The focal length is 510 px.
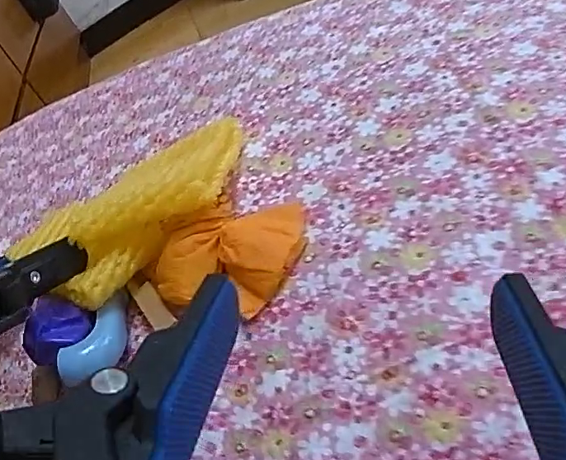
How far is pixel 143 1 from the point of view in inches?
74.30

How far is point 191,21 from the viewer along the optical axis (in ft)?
5.777

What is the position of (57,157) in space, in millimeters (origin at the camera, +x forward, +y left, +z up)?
(369, 179, 50)

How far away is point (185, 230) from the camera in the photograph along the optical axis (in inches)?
8.62

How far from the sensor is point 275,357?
0.646ft

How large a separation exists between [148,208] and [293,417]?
10.5 centimetres

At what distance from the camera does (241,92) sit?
30.8 cm

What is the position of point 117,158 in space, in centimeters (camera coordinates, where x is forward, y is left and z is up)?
(32.8, 11.3, 4.5)

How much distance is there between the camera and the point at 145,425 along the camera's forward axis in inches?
3.14

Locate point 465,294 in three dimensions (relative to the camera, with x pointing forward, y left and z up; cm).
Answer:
(17.6, -6.6, -2.5)

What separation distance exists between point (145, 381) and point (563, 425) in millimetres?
71

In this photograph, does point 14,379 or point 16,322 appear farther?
point 14,379

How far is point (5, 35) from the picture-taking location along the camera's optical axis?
46.02 inches

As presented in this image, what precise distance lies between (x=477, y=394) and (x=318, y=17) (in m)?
0.266

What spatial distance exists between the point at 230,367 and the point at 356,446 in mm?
63

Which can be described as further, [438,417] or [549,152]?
[549,152]

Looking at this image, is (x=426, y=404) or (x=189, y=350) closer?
(x=189, y=350)

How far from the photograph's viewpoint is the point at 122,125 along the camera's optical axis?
35.2 cm

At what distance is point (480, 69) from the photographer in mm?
237

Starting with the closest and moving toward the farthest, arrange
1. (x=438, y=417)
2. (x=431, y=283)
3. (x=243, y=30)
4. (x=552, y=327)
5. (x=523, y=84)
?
1. (x=552, y=327)
2. (x=438, y=417)
3. (x=431, y=283)
4. (x=523, y=84)
5. (x=243, y=30)

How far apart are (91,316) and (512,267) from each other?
17.9 centimetres

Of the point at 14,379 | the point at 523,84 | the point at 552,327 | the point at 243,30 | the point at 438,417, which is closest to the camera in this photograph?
the point at 552,327

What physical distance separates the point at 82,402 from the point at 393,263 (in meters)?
0.142
